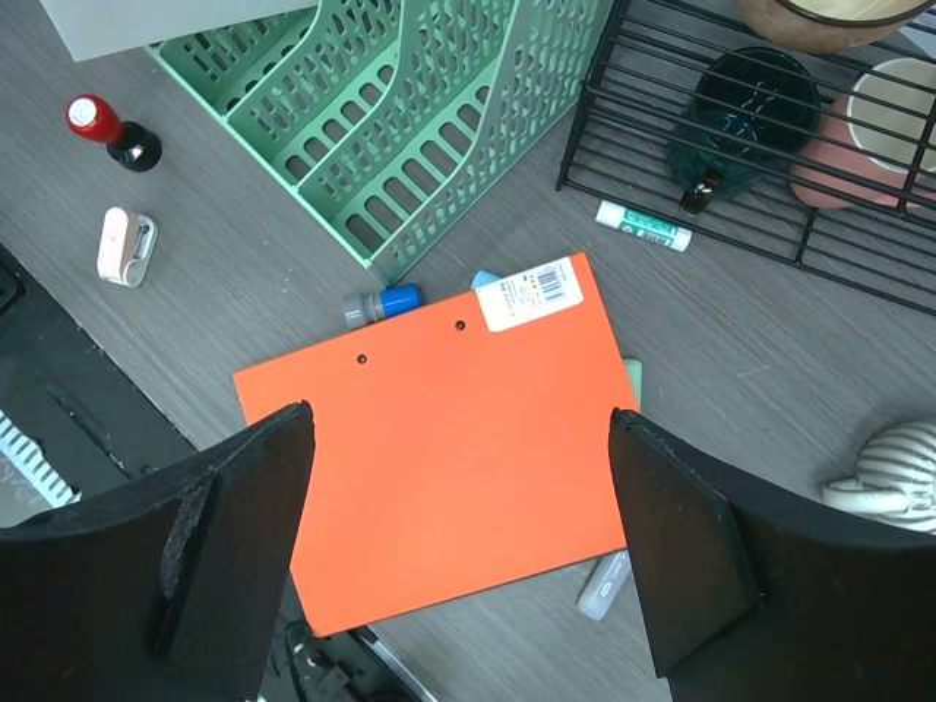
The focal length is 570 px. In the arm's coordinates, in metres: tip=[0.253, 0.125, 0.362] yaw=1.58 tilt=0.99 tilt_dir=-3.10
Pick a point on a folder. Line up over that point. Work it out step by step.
Folder: at (462, 481)
Going straight down, the gripper lands at: (484, 417)
Error right in the image ≈ -0.016 m
Error up in the image ≈ -0.053 m
Image right, in the arm's axes = (cos(yaw), sin(yaw)) = (cos(1.58), sin(1.58)) = (-0.009, 1.000)
Image up, in the arm's axes = (-sin(yaw), cos(yaw)) = (-1.000, -0.009)
Move = error right × image right + error up × image up = -0.016 × (-0.009, 1.000) + (-0.053) × (-1.000, -0.009) = (0.053, -0.016) m
Target = tip + move = (0.253, 0.125) + (0.053, -0.016) = (0.306, 0.109) m
Length of the move = √(0.053² + (-0.016)²) = 0.055 m
Lined up to begin with (within 0.02 m)? 0.055 ≥ 0.02, so no
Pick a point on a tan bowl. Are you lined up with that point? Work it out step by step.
Tan bowl: at (805, 25)
Going straight down, the gripper lands at: (484, 417)
Error right in the image ≈ 0.176 m
Error up in the image ≈ 0.212 m
Image right, in the arm's axes = (cos(yaw), sin(yaw)) = (cos(1.58), sin(1.58)) = (-0.009, 1.000)
Image up, in the arm's axes = (-sin(yaw), cos(yaw)) = (-1.000, -0.009)
Move = error right × image right + error up × image up = 0.176 × (-0.009, 1.000) + 0.212 × (-1.000, -0.009) = (-0.214, 0.174) m
Target = tip + move = (0.253, 0.125) + (-0.214, 0.174) = (0.039, 0.299) m
Length of the move = √((-0.214)² + 0.174²) = 0.276 m
Lined up (within 0.02 m)? 0.276 ≥ 0.02, so no
